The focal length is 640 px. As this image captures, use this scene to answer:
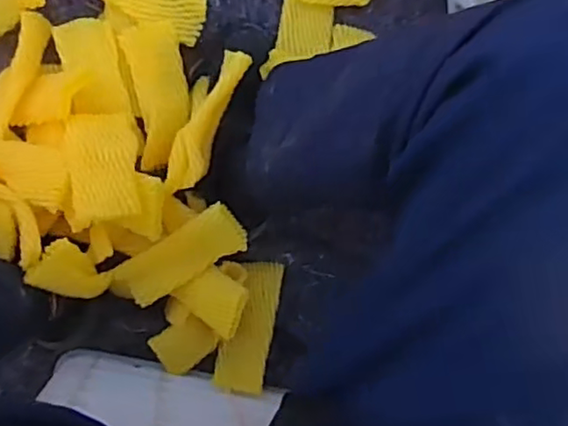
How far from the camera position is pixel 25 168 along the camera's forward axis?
2.190ft

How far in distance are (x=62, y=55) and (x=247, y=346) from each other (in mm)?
413

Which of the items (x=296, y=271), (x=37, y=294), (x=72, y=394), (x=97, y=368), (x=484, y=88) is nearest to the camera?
(x=484, y=88)

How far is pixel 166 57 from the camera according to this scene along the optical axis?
711mm

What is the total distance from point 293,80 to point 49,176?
272mm

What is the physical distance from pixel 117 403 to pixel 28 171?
0.852ft

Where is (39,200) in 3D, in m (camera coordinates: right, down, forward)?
(-0.259, -0.013, 0.665)

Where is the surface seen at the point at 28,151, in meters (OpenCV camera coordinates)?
(-0.270, -0.065, 0.666)

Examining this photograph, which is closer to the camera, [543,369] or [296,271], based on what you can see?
[543,369]

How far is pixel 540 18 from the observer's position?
1.195ft

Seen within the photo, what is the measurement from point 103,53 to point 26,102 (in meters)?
0.103

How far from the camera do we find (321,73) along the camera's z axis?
61.8 cm

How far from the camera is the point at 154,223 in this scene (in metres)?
0.659

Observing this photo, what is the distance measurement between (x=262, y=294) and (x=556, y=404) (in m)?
0.450

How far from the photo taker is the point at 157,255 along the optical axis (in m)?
0.739

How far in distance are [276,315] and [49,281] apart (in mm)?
285

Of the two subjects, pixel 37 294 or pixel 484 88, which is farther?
pixel 37 294

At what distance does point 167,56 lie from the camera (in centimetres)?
71.1

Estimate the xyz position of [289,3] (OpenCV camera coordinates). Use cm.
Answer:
(0.7, -24.8, 75.7)

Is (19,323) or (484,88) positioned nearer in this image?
(484,88)

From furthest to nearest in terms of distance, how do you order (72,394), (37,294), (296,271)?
(296,271) > (37,294) > (72,394)

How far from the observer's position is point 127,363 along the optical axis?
811 mm

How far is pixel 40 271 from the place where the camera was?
67.7cm
